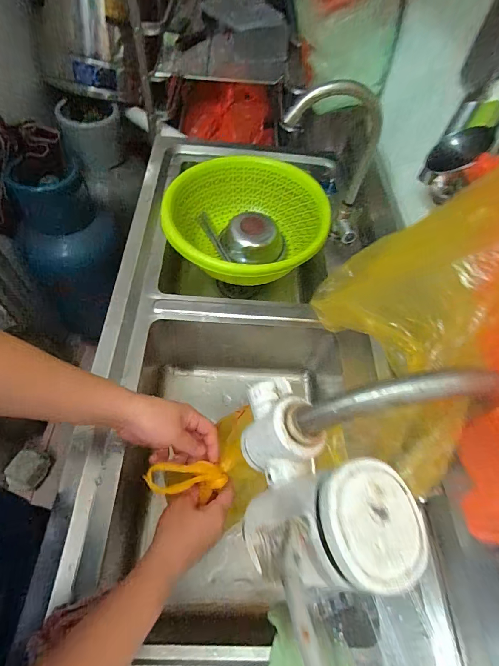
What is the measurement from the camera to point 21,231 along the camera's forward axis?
101.6 cm

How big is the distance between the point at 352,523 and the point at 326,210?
0.686 metres

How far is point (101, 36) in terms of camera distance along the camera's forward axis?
3.714 feet

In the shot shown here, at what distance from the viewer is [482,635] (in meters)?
0.633

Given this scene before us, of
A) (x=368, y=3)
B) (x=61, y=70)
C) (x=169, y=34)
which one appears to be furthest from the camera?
(x=61, y=70)

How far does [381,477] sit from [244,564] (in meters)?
0.474

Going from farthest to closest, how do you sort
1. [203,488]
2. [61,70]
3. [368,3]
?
[61,70]
[368,3]
[203,488]

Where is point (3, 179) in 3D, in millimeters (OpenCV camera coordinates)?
(-698, -435, 948)

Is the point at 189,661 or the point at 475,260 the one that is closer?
the point at 475,260

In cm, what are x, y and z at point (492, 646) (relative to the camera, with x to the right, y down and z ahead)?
(43.5, 56.1, 61.7)

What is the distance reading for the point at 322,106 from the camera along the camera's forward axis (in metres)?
0.759

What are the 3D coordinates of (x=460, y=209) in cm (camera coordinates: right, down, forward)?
(18.7, -10.9, 30.6)

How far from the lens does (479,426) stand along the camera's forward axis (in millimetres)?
252

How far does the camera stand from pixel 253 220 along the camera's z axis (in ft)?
2.528

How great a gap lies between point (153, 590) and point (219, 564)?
27.1cm

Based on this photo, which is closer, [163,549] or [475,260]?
[475,260]

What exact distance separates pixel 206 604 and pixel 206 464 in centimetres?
28.1

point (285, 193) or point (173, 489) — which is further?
point (285, 193)

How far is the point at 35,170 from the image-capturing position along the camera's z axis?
972 millimetres

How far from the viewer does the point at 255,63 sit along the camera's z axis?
1016 millimetres

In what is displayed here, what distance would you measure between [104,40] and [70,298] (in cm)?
88.0

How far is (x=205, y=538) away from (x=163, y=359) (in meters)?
0.398

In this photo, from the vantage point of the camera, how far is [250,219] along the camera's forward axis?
0.778 m
